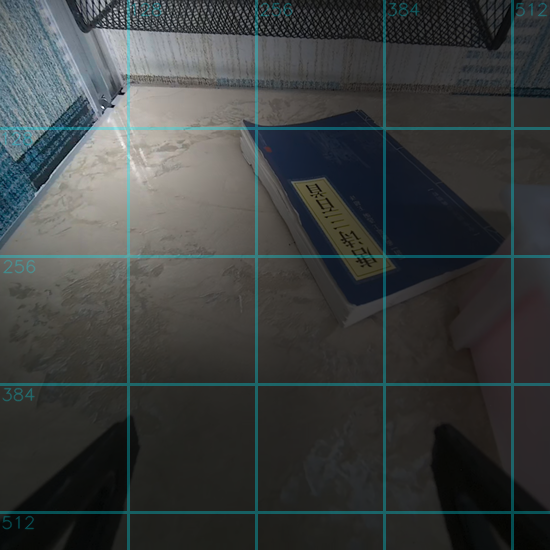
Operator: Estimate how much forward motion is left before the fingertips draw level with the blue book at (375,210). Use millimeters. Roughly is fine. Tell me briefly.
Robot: Looks like 151 mm.
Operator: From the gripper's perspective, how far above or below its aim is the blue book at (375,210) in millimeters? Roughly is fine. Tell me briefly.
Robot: A correction of 23 mm up.
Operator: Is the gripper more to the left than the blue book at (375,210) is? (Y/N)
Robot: Y
